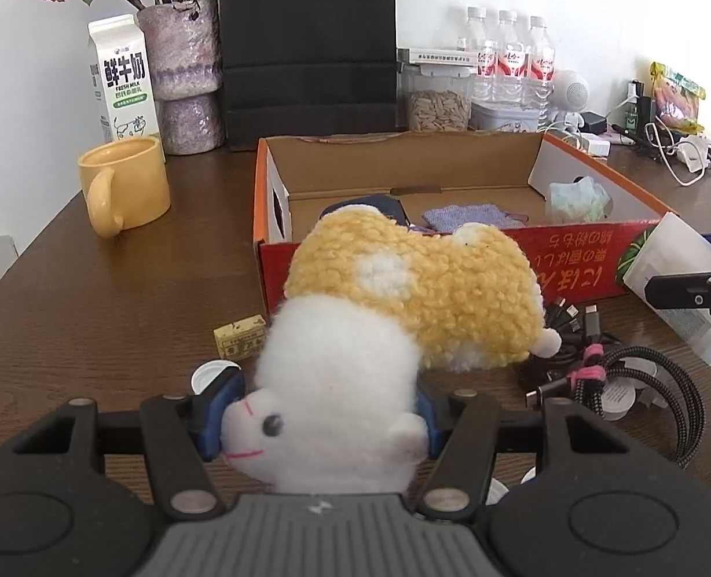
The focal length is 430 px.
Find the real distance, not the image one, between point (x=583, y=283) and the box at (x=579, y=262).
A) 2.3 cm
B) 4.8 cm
A)
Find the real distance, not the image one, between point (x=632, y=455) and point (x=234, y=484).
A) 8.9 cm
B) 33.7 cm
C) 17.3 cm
C)
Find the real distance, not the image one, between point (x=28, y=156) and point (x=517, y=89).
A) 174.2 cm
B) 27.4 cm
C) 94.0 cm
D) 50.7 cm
C)
